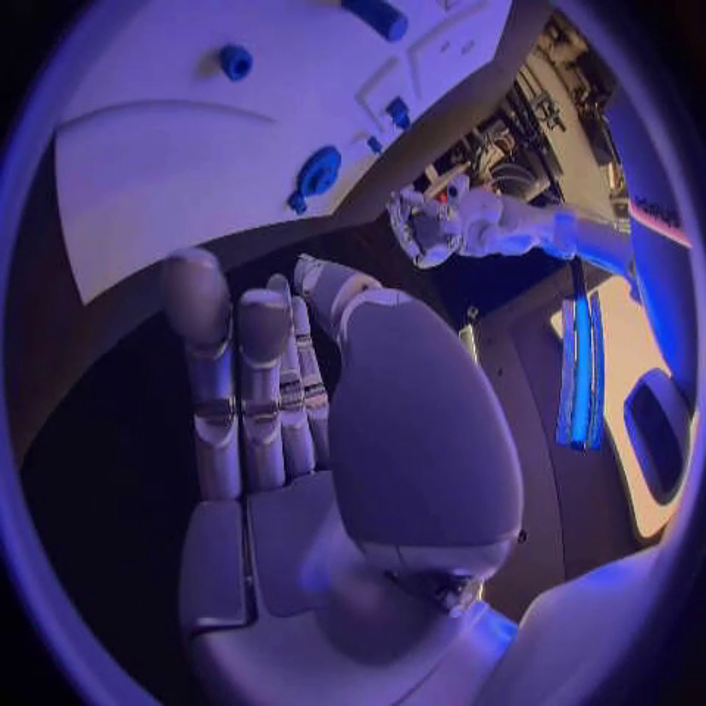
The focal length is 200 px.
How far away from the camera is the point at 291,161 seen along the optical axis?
0.516 ft

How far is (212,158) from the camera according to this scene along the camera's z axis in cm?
9.1

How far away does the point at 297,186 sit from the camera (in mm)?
200

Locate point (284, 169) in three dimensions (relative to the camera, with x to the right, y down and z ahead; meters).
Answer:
(-0.064, -0.148, 0.161)

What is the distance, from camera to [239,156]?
0.355 ft

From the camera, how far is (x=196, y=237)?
0.137 m

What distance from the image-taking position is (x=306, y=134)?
139mm

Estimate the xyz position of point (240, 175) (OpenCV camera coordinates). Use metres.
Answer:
(-0.089, -0.118, 0.125)

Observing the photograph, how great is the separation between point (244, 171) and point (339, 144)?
120 mm

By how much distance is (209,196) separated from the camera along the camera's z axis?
11.6 centimetres

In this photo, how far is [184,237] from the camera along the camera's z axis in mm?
124

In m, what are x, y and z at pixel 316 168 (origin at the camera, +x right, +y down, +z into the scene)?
(-0.034, -0.165, 0.183)

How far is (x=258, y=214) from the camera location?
0.621 feet
